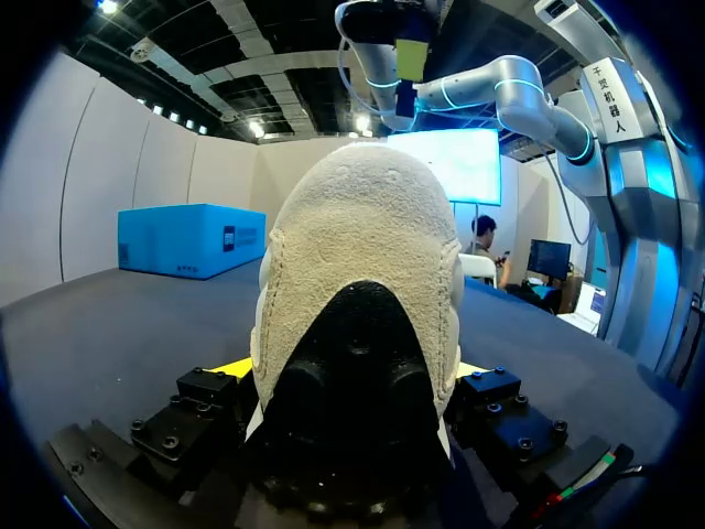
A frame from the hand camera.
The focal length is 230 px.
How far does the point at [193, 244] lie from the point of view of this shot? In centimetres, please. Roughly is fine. That's 36 centimetres.
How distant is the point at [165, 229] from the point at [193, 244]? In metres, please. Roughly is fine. Just about 0.08 metres.
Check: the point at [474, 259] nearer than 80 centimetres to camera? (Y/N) N
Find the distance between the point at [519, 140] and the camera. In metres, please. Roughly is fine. 3.35 metres or so.
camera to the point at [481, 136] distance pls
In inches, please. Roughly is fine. Maybe 56 inches.
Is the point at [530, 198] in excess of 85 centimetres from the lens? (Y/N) Y
